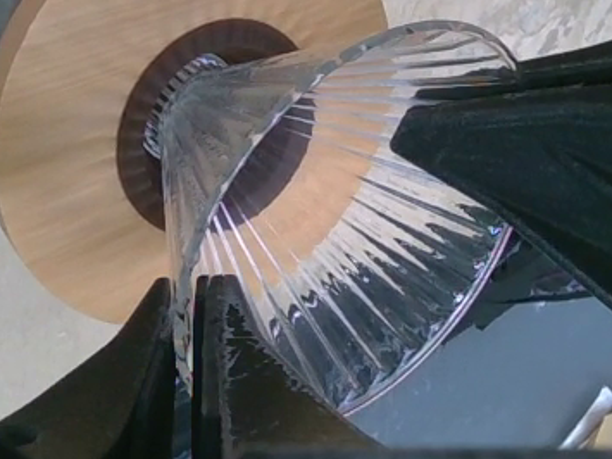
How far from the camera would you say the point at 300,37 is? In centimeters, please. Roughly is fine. ~19 cm
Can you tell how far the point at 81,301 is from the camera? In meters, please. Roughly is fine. ~0.19 m
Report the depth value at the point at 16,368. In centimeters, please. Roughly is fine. ~36 cm
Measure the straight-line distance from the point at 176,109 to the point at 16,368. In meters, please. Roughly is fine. ~0.24 m
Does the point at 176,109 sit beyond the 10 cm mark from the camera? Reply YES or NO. YES
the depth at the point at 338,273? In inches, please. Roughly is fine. ~8 in
